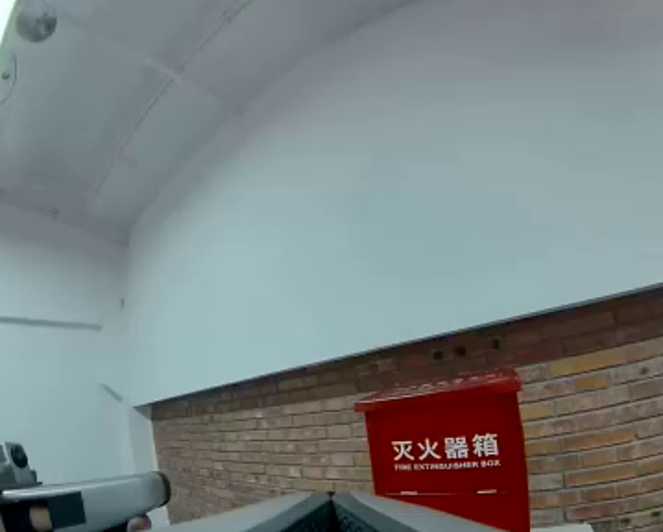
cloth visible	false
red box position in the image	<447, 449>
